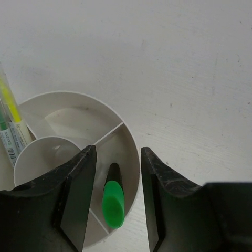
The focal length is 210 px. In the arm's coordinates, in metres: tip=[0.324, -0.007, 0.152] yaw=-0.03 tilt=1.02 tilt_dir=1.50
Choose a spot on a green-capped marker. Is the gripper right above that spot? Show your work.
Green-capped marker: pixel (112, 207)
Where the gripper would land: (116, 152)
Error right in the image ≈ -0.005 m
Error up in the image ≈ -0.046 m
Image right, in the arm's axes = (cos(yaw), sin(yaw)) = (cos(-0.03), sin(-0.03)) = (1.000, -0.030)
Image up, in the arm's axes = (-sin(yaw), cos(yaw)) = (0.030, 1.000)
Move = error right × image right + error up × image up = -0.005 × (1.000, -0.030) + (-0.046) × (0.030, 1.000) = (-0.006, -0.046) m
Target = tip + move = (0.324, -0.007) + (-0.006, -0.046) = (0.318, -0.053) m
Length of the move = √((-0.006)² + (-0.046)²) = 0.046 m
Lined up (within 0.02 m)? 0.046 ≥ 0.02, so no
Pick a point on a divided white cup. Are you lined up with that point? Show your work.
Divided white cup: pixel (66, 95)
Where the gripper would land: (116, 152)
Error right in the image ≈ -0.051 m
Error up in the image ≈ 0.056 m
Image right, in the arm's axes = (cos(yaw), sin(yaw)) = (cos(-0.03), sin(-0.03)) = (1.000, -0.030)
Image up, in the arm's axes = (-sin(yaw), cos(yaw)) = (0.030, 1.000)
Move = error right × image right + error up × image up = -0.051 × (1.000, -0.030) + 0.056 × (0.030, 1.000) = (-0.049, 0.058) m
Target = tip + move = (0.324, -0.007) + (-0.049, 0.058) = (0.275, 0.051) m
Length of the move = √((-0.049)² + 0.058²) = 0.076 m
Lined up (within 0.02 m)? 0.076 ≥ 0.02, so no
